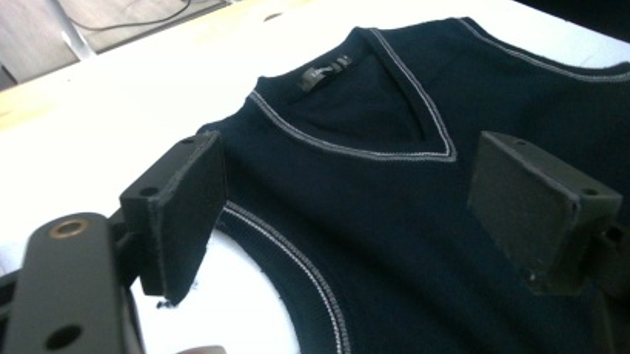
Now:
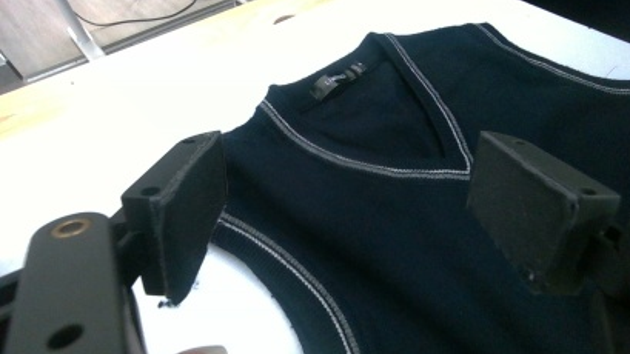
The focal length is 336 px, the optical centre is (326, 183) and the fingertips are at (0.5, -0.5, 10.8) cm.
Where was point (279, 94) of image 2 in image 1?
[268, 86]
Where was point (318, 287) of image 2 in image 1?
[314, 272]
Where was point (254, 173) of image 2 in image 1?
[246, 159]
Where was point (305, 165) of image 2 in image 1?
[294, 151]
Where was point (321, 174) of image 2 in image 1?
[309, 159]
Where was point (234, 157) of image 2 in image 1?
[227, 144]
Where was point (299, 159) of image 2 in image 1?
[288, 145]
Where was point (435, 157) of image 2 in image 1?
[416, 141]
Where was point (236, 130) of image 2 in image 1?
[227, 119]
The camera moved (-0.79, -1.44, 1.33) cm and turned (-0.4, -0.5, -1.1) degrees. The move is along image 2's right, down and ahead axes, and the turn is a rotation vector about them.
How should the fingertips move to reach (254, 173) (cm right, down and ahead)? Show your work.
In image 1: (246, 159)
Lens distortion: small
With the camera's turn undone = (246, 159) rotated by (0.4, 0.5, 1.1) degrees = (250, 155)
Shift in y = 155 - 173 = -18 px
Pixels from centre = 155 - 183 = -28 px
Depth = (focal length * move down - pixels from centre * move ahead) / shift = (336 * (-1.44) - (-28) * 1.33) / (-18) = (-483.84 - (-37.24)) / (-18) = -446.6 / (-18) = 24.8 cm
Right of the camera = (x - centre x) * depth / focal length = (254 - 326) * 24.8 / 336 = -5.3 cm
Down from the camera = (y - centre y) * depth / focal length = (173 - 183) * 24.8 / 336 = -0.7 cm
Offset = (right, down, depth) - fingertips = (-5.3, -0.7, 24.8) - (0.5, -0.5, 10.8) = (-5.8, -0.2, 14.0) cm
Between the fingers? no
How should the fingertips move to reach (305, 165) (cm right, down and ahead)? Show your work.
In image 1: (294, 151)
Lens distortion: small
With the camera's turn undone = (294, 151) rotated by (0.4, 0.5, 1.1) degrees = (298, 148)
Shift in y = 148 - 165 = -17 px
Pixels from centre = 148 - 183 = -35 px
Depth = (focal length * move down - pixels from centre * move ahead) / shift = (336 * (-1.44) - (-35) * 1.33) / (-17) = (-483.84 - (-46.55)) / (-17) = -437.29 / (-17) = 25.7 cm
Right of the camera = (x - centre x) * depth / focal length = (305 - 326) * 25.7 / 336 = -1.6 cm
Down from the camera = (y - centre y) * depth / focal length = (165 - 183) * 25.7 / 336 = -1.4 cm
Offset = (right, down, depth) - fingertips = (-1.6, -1.4, 25.7) - (0.5, -0.5, 10.8) = (-2.1, -0.9, 14.9) cm
Between the fingers? no
